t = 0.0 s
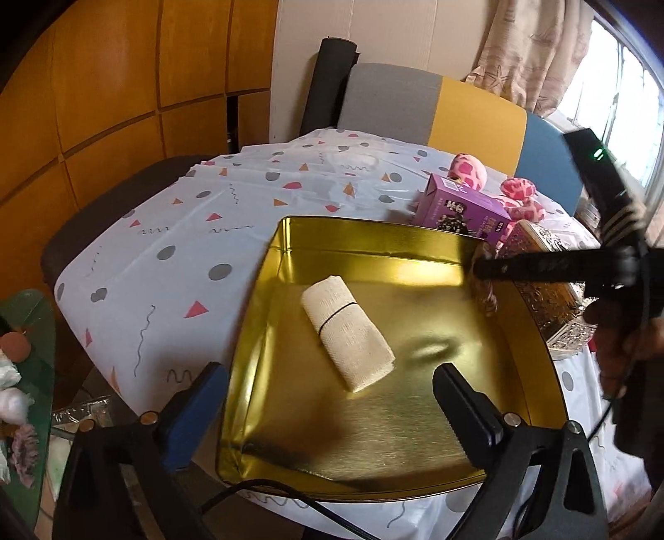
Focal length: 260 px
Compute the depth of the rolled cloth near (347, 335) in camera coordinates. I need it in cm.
20.4 centimeters.
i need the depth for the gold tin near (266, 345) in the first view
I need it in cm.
22.6 centimeters, roughly.
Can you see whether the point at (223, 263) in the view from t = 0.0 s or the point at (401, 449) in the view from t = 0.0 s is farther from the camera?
Looks like the point at (223, 263) in the view from t = 0.0 s.
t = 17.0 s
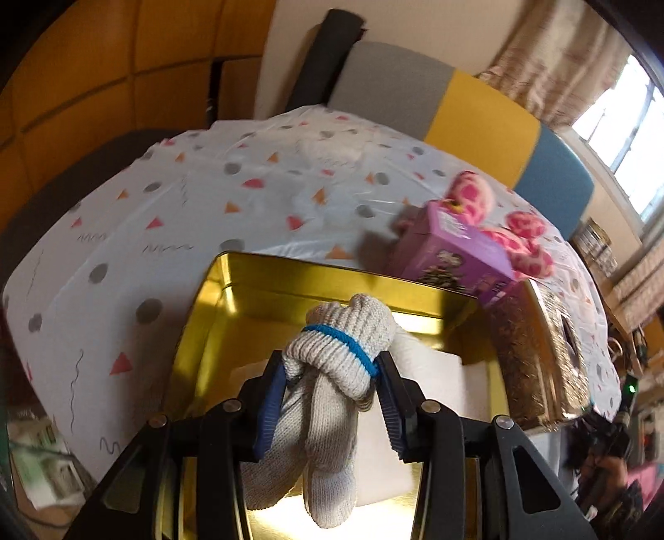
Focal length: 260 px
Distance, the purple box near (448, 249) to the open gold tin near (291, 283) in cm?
Somewhere around 15.2 centimeters.
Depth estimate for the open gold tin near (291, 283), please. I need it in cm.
Its depth is about 24.1 centimeters.
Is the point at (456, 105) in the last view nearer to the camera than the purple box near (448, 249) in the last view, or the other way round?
That would be the purple box near (448, 249) in the last view.
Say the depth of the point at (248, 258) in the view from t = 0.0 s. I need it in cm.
Estimated at 30.8 centimeters.
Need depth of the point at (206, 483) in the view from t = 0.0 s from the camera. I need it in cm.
Roughly 13.8 centimeters.
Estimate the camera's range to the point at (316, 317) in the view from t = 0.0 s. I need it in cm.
It's about 22.3 centimeters away.
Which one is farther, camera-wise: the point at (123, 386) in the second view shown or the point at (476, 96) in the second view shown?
The point at (476, 96) in the second view shown is deeper.
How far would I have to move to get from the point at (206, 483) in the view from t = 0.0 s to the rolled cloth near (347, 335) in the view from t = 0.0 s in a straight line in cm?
Around 17.1 centimeters.
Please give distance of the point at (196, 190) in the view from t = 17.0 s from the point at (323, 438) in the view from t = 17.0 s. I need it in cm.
About 37.3 centimeters apart.
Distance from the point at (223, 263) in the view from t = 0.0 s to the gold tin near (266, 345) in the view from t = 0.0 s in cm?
Just about 13.3 centimeters.
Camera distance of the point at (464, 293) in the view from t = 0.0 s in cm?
I'd estimate 29.6 centimeters.
